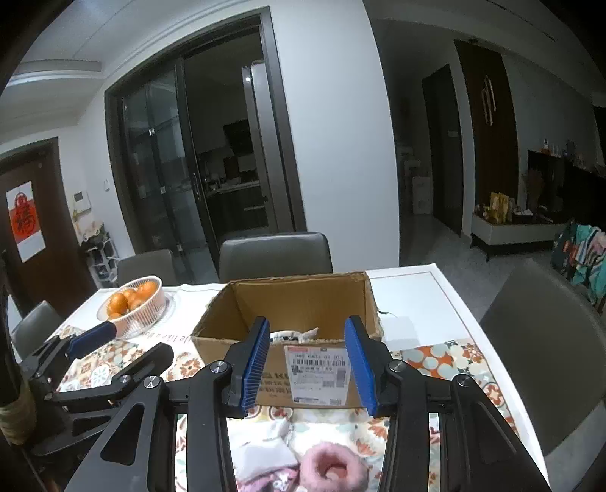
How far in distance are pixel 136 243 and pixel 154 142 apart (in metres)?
0.886

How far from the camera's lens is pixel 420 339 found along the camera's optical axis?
0.381 metres

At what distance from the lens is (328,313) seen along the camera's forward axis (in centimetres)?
37.9

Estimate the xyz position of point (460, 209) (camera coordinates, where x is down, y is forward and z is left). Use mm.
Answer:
(-604, 2294, -1832)

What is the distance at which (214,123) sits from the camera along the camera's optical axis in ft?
9.743

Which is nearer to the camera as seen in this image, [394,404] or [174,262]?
[394,404]

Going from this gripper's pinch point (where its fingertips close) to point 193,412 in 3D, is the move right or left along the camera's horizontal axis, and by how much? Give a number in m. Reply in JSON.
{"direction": "left", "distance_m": 0.037}

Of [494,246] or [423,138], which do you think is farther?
[423,138]

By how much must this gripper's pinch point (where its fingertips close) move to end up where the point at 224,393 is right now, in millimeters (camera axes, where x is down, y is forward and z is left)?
(11, -59, 30)

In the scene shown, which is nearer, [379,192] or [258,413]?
[258,413]

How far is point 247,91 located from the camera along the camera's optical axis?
1.300 m

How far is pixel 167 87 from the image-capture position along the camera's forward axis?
45.53 inches

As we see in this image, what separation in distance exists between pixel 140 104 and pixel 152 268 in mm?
1558

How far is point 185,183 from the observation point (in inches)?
59.39

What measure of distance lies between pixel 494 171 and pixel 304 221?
2.076 m

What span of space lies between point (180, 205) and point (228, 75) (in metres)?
2.118

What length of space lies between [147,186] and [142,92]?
0.842m

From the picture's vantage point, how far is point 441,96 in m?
1.971

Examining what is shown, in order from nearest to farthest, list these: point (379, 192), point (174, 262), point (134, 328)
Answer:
point (134, 328) → point (174, 262) → point (379, 192)

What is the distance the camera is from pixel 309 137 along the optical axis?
1.203 m

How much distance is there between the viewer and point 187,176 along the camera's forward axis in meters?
1.481

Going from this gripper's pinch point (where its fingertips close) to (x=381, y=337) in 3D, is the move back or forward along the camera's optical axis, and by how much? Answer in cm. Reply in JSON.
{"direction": "forward", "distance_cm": 8.9}

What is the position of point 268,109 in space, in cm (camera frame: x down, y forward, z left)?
(-97.6, 126.7, 24.4)

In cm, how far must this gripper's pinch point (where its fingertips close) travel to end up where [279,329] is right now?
29.8

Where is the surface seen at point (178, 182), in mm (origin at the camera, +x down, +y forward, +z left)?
(-589, 1508, 972)

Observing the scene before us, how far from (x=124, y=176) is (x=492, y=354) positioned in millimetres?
2383

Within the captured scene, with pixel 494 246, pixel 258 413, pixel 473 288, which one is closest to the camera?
pixel 258 413
